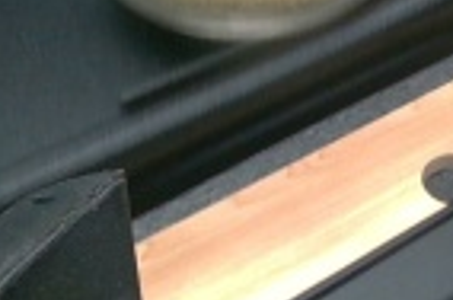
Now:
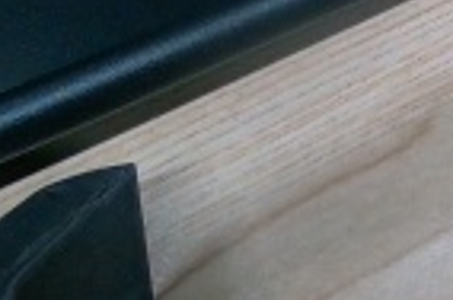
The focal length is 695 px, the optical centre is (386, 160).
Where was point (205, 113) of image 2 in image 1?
out of view
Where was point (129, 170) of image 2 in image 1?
out of view
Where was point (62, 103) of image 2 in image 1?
out of view
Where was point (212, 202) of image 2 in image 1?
out of view
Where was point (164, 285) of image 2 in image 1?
out of view
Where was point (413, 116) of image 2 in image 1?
out of view
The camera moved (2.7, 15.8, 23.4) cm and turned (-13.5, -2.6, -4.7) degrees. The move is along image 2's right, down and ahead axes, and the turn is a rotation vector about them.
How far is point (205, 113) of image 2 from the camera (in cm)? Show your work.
In image 1: out of view, so can't triangulate
Depth by eye ≈ 12.2 cm
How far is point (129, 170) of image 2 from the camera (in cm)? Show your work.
In image 1: out of view, so can't triangulate
Depth by eye ≈ 9.2 cm
